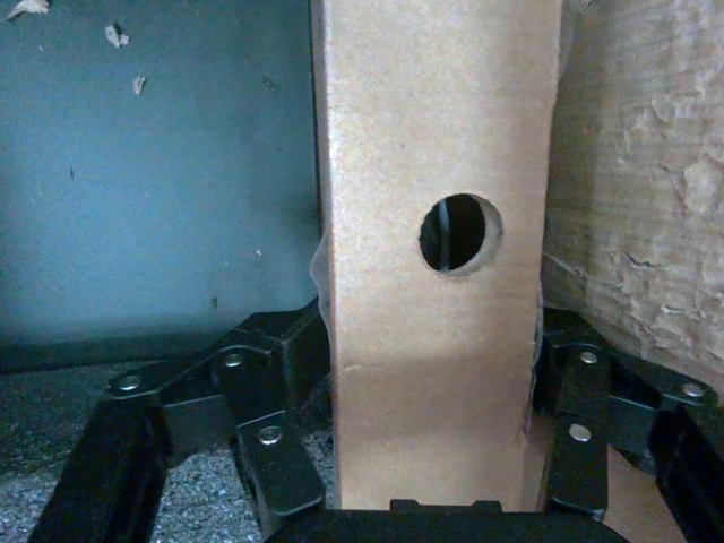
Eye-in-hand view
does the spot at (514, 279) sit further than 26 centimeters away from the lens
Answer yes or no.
no

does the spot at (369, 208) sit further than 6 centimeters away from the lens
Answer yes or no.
yes

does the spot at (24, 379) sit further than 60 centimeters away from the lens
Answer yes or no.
no

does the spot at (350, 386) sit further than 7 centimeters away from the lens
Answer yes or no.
yes

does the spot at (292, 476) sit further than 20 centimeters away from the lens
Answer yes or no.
no

